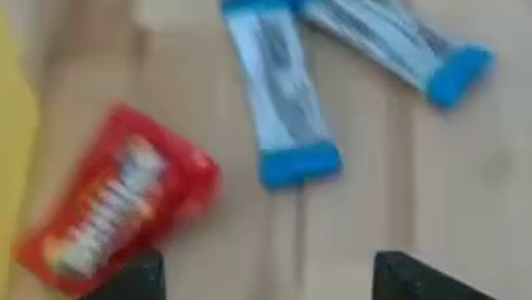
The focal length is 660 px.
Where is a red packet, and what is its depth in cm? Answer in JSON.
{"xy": [145, 184], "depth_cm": 26.9}
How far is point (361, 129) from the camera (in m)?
0.281
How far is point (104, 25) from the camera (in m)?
0.324
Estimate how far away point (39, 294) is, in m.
0.272
